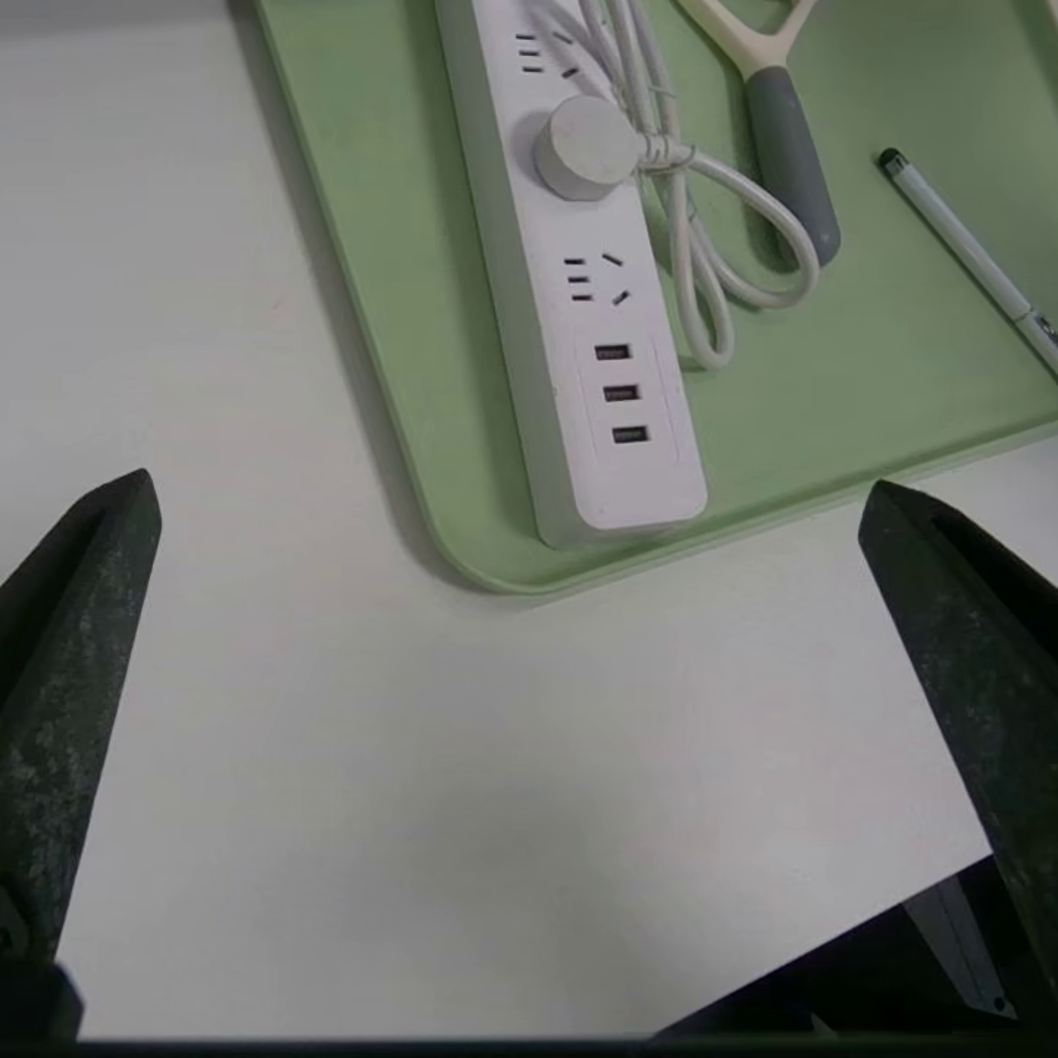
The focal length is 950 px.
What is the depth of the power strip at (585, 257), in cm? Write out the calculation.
Actual size ~ 5.5 cm
Opposite edges: (489, 277), (649, 245)
Size in the image = sqrt((649 - 489)**2 + (277 - 245)**2) = 163 px
Distance = focal length * actual size / size in the image = 950 * 5.5 / 163 = 32.1 cm
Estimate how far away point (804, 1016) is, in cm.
31.8
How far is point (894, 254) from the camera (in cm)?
39.4
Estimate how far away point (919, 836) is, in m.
0.340
